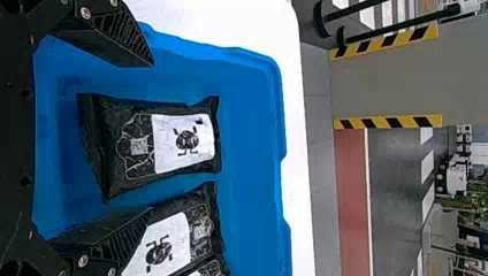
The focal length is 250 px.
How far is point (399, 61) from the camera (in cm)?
188.9
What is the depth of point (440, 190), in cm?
760.2
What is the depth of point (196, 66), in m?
0.248
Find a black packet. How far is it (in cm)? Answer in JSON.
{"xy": [151, 140], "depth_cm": 22.3}
